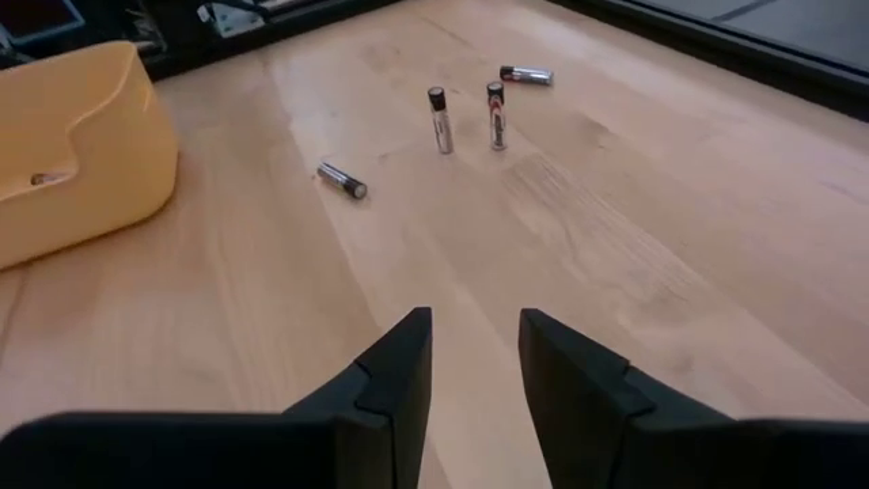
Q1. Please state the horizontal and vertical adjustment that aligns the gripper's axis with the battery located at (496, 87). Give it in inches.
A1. To line the gripper up with the battery located at (496, 87) in its own frame, it should move 1 in to the right and 2 in up.

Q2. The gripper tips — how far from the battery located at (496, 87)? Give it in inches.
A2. The fingertips are 7 in from the battery located at (496, 87).

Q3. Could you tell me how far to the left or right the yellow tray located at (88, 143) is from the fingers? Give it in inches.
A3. It comes to 8 in to the left.

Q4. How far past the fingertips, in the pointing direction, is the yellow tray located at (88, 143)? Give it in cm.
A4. Roughly 16 cm ahead of the tips.

